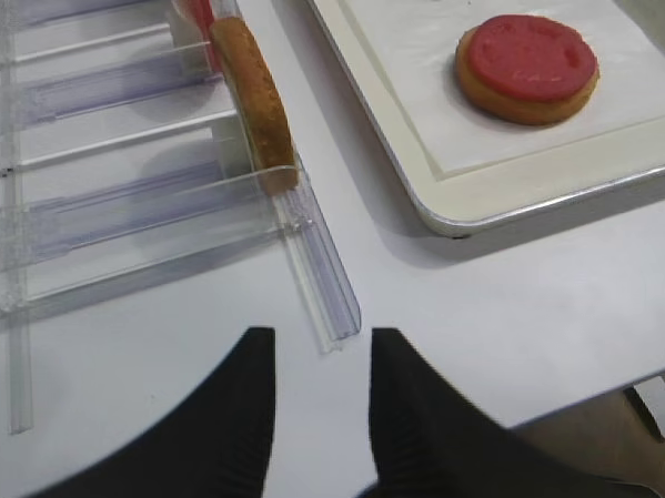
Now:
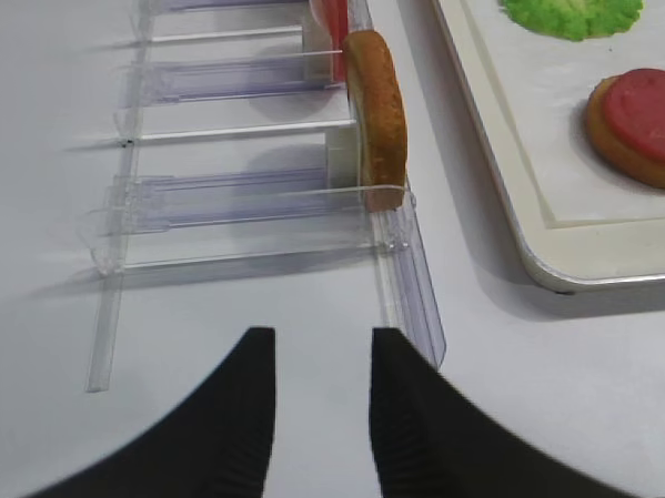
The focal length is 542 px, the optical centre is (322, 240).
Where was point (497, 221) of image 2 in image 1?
[392, 182]
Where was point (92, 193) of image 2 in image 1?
out of view
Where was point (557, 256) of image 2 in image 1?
[450, 205]
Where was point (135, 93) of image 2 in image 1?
[7, 118]
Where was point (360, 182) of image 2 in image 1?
[253, 168]
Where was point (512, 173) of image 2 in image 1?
[398, 135]
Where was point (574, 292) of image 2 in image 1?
[469, 234]
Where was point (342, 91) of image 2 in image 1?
[222, 81]
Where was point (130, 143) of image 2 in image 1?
[10, 171]
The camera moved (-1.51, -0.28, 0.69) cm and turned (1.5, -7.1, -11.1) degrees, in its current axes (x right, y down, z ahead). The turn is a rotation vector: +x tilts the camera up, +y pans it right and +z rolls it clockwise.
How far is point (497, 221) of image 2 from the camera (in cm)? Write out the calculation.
In image 1: (392, 182)
Lens distortion: small
With the camera's turn undone = (392, 182) rotated by (-1.5, 7.1, 11.1) degrees = (470, 216)
Shift in x = 470 - 497 = -27 px
Pixels from centre = 470 - 322 = 148 px
Depth = (focal length · move right - pixels from centre · move ahead) / shift = (542 · (-1.51) - 148 · 0.69) / (-27) = (-818.42 - 102.12) / (-27) = -920.54 / (-27) = 34.1 cm
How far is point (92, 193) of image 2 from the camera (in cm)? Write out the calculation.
In image 1: out of view, so can't triangulate
Depth by eye ≈ 35.2 cm
